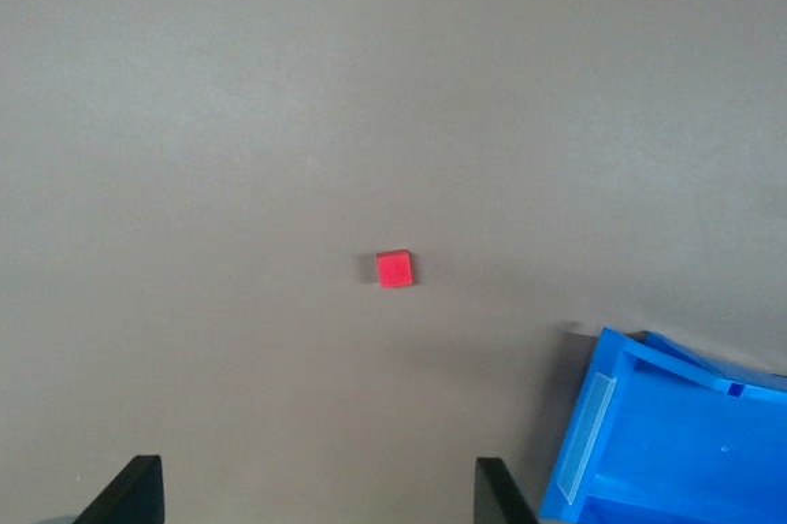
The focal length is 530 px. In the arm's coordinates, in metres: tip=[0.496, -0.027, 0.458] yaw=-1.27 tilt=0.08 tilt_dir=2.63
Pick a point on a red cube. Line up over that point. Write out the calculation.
Red cube: at (393, 270)
Spot straight below the gripper: (367, 289)
Offset right in the image ~ 0.030 m
Offset up in the image ~ 0.023 m
Image right, in the arm's axes = (cos(yaw), sin(yaw)) = (cos(-1.27), sin(-1.27)) = (0.296, -0.955)
Image up, in the arm's axes = (-sin(yaw), cos(yaw)) = (0.955, 0.296)
Move = offset right * image right + offset up * image up = 0.030 * (0.296, -0.955) + 0.023 * (0.955, 0.296) = (0.031, -0.022) m
Target = tip + move = (0.496, -0.027) + (0.031, -0.022) = (0.527, -0.049) m
Length of the move = sqrt(0.031**2 + (-0.022)**2) = 0.038 m
Lined up before moving (within 0.02 m)? 0.038 >= 0.02, so no
